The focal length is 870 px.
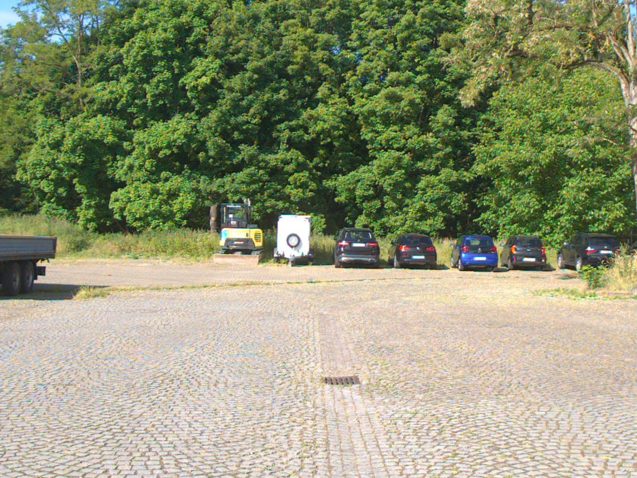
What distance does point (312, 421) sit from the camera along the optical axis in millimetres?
7659

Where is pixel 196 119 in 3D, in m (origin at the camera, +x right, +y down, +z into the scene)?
(-6.88, -6.45, 49.34)

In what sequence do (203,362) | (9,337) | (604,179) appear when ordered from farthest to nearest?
(604,179), (9,337), (203,362)

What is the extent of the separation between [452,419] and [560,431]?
1024mm

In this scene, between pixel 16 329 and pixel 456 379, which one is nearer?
pixel 456 379

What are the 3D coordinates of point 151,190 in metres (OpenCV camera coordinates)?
(-9.14, -2.52, 47.66)

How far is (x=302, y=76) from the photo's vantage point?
51.2 m

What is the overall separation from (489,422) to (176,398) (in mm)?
2933

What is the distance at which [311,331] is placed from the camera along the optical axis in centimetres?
1466

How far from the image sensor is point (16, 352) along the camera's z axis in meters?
11.2

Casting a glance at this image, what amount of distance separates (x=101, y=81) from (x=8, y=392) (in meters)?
47.2

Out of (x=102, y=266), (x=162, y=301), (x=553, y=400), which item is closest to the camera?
(x=553, y=400)

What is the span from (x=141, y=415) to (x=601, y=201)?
133 ft

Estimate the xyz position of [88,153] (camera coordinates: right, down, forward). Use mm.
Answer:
(-13046, -4617, 49519)

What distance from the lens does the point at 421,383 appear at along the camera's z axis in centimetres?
955

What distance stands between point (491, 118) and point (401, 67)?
19.6ft

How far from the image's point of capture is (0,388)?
8.76 m

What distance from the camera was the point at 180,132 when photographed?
156 ft

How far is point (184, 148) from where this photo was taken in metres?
51.2

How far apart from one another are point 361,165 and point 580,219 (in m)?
13.8

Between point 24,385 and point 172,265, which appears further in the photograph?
point 172,265

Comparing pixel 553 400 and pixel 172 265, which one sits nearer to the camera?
pixel 553 400

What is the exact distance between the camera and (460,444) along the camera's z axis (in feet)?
22.1
